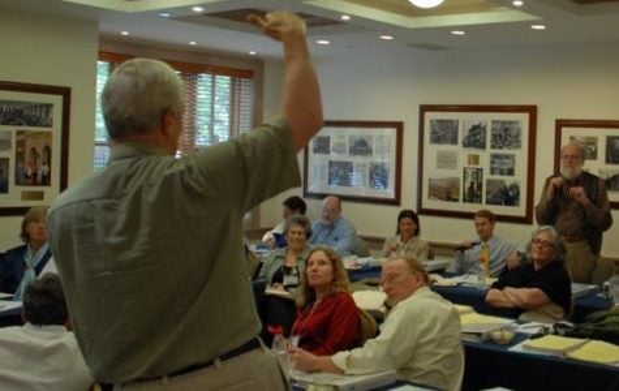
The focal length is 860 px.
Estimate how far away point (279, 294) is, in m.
6.320
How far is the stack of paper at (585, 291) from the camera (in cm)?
631.6
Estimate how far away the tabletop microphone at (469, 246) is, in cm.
788.1
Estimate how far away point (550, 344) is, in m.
4.121
